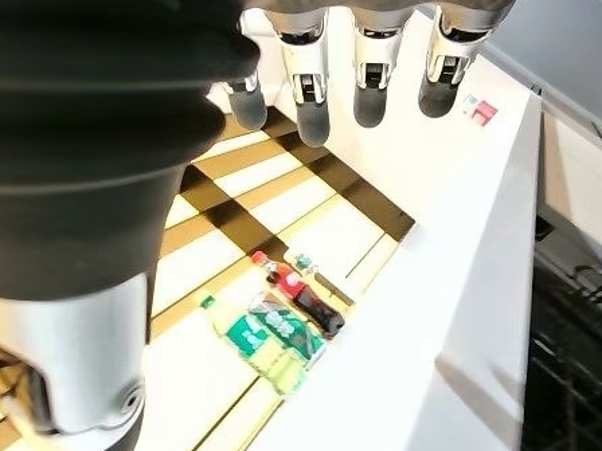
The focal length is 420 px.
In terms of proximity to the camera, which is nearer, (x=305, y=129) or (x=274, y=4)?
(x=274, y=4)

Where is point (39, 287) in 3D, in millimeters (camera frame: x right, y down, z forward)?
(-40, 10, 67)

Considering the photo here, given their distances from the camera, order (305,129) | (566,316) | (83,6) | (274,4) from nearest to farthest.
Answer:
(83,6)
(274,4)
(305,129)
(566,316)

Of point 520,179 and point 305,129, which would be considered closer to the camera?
point 305,129

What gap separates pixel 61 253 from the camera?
0.065 m

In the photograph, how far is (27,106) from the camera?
55 mm

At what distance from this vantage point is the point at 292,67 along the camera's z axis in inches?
6.46

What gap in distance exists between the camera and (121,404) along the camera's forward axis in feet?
0.274

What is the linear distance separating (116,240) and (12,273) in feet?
0.049

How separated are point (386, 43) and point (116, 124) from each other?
0.400ft

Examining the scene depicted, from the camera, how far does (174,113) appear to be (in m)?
0.067

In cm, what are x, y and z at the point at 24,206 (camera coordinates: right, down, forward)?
(-3.8, -0.3, 6.0)

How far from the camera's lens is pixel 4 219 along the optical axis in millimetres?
61

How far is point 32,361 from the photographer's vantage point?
7.2 centimetres

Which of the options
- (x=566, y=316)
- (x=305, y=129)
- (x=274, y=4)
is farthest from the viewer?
(x=566, y=316)

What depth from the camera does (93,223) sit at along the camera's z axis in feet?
0.214

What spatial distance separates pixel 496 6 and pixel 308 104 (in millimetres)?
91

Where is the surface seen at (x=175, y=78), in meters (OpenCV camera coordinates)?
(-0.018, -0.021, 0.062)

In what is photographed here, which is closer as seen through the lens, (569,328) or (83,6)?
(83,6)

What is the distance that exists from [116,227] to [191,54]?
0.029 m

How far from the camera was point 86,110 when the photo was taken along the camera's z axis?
5.9cm

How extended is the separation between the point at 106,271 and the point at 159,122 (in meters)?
0.026

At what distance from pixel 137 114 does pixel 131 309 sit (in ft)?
0.115
